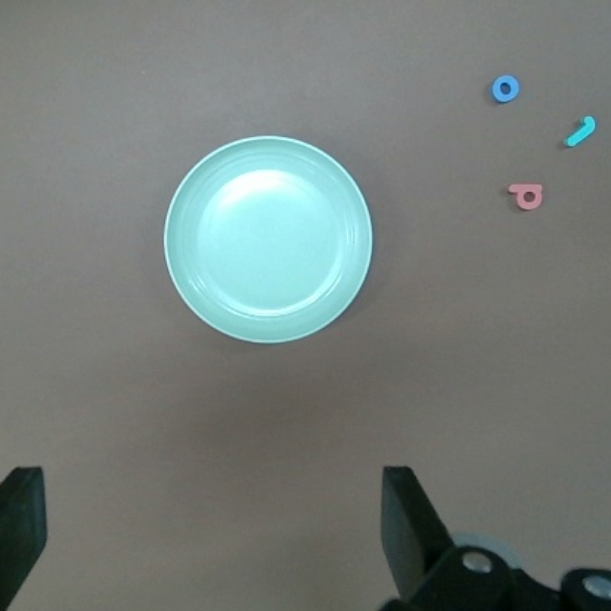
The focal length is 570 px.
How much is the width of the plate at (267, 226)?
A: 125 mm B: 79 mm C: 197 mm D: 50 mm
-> C
